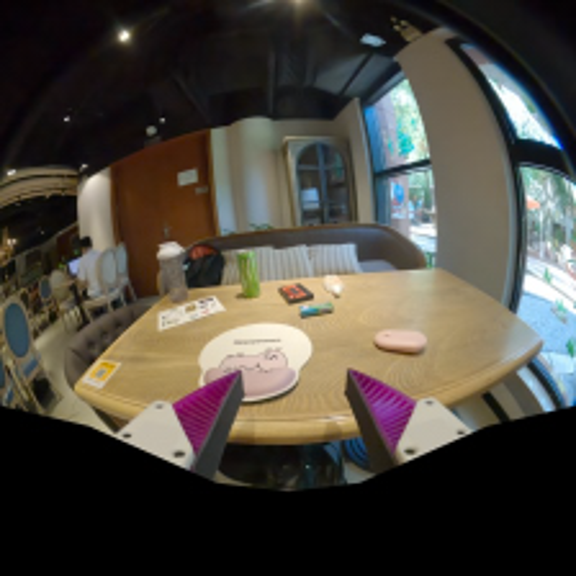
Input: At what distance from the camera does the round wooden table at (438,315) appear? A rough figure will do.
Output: 47 centimetres.
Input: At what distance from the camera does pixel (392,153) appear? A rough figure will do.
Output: 189 centimetres.
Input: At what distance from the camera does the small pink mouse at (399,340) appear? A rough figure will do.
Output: 38 centimetres.
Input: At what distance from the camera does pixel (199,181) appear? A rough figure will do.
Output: 288 centimetres.
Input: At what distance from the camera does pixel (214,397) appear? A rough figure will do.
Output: 11 centimetres.
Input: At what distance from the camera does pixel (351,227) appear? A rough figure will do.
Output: 168 centimetres.
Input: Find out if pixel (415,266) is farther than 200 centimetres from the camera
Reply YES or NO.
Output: NO
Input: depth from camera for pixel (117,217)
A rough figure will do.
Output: Maybe 274 centimetres.
